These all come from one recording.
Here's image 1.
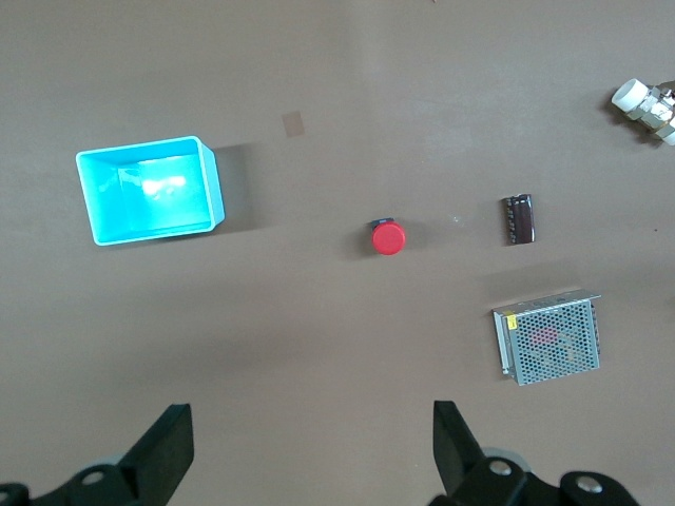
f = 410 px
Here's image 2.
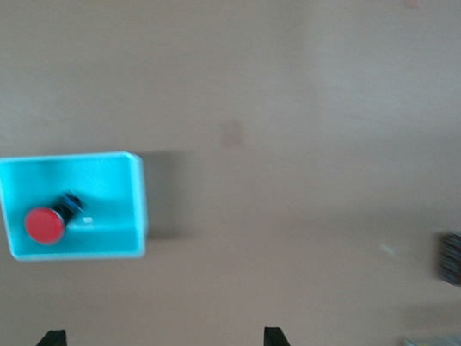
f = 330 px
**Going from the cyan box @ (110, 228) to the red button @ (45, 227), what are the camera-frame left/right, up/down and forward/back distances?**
2.0 in to the left / 0.2 in up / 3.0 in back

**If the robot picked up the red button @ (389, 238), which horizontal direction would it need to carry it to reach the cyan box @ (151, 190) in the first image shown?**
left

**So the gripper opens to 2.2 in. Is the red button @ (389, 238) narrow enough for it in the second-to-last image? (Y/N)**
Y

